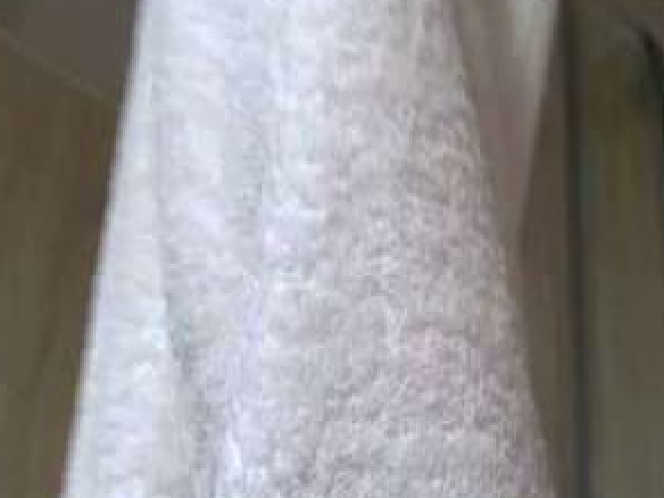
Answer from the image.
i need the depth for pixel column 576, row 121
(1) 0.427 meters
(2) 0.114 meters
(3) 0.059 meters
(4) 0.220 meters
1
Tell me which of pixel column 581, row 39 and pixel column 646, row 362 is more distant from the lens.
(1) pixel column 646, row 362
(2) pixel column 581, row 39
2
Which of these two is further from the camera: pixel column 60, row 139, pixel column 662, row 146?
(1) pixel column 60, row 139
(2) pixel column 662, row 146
1
